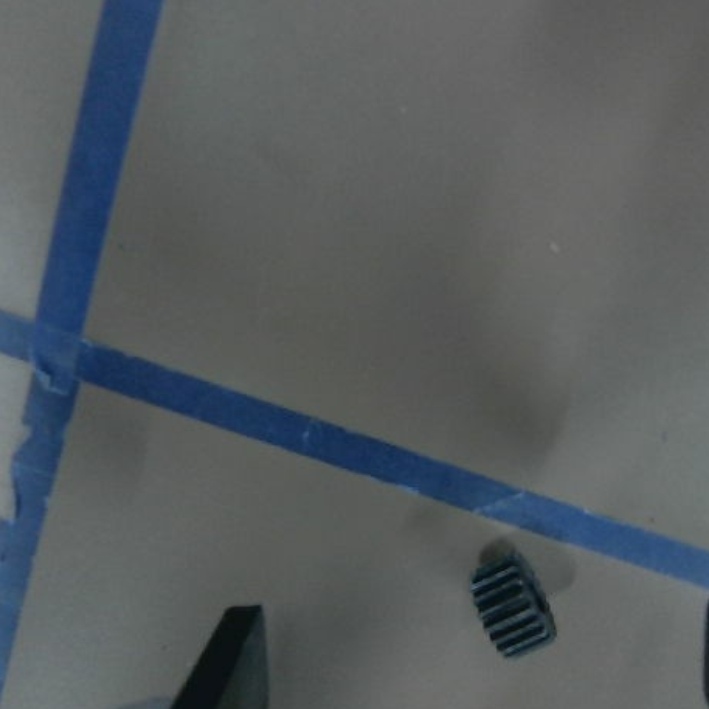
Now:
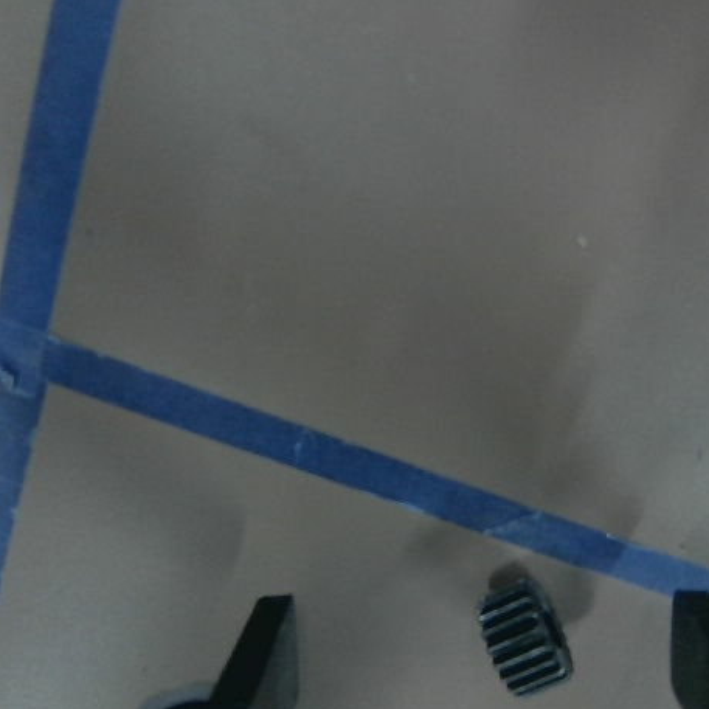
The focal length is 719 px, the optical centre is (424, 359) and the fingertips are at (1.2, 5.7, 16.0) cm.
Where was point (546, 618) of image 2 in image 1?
[532, 586]
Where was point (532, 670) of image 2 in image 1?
[520, 632]
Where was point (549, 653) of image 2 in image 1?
[535, 616]
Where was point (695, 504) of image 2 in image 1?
[663, 482]
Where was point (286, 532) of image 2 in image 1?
[294, 515]
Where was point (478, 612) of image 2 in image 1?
[469, 582]
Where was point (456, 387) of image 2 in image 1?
[447, 380]
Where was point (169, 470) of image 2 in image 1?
[189, 459]
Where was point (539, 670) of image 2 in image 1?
[525, 632]
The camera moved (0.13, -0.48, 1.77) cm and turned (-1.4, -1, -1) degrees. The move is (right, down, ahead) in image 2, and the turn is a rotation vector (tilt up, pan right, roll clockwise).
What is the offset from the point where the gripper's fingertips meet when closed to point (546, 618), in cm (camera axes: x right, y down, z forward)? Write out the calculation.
In image 1: (532, 586)
Lens distortion: small
Corrected for the turn = (532, 586) rotated by (1.4, 1, 1) degrees = (540, 569)
Shift in y = 569 - 618 = -49 px
Pixels from centre = 569 - 359 = 210 px
Depth = (focal length * move down - pixels from centre * move ahead) / shift = (719 * (-0.48) - 210 * 1.77) / (-49) = (-345.12 - 371.7) / (-49) = -716.82 / (-49) = 14.6 cm
Right of the camera = (x - centre x) * depth / focal length = (546 - 424) * 14.6 / 719 = 2.5 cm
Down from the camera = (y - centre y) * depth / focal length = (618 - 359) * 14.6 / 719 = 5.3 cm
Offset = (right, down, depth) - fingertips = (2.5, 5.3, 14.6) - (1.2, 5.7, 16.0) = (1.3, -0.4, -1.4) cm
Is that point where the fingertips would close? yes
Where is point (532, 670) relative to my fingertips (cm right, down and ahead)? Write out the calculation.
In image 1: (520, 632)
Lens distortion: small
Corrected for the turn = (520, 632) rotated by (1.4, 1, 1) degrees = (527, 614)
Shift in y = 614 - 670 = -56 px
Pixels from centre = 614 - 359 = 255 px
Depth = (focal length * move down - pixels from centre * move ahead) / shift = (719 * (-0.48) - 255 * 1.77) / (-56) = (-345.12 - 451.35) / (-56) = -796.47 / (-56) = 14.2 cm
Right of the camera = (x - centre x) * depth / focal length = (532 - 424) * 14.2 / 719 = 2.1 cm
Down from the camera = (y - centre y) * depth / focal length = (670 - 359) * 14.2 / 719 = 6.1 cm
Offset = (right, down, depth) - fingertips = (2.1, 6.1, 14.2) - (1.2, 5.7, 16.0) = (0.9, 0.4, -1.8) cm
Is that point where the fingertips would close? yes
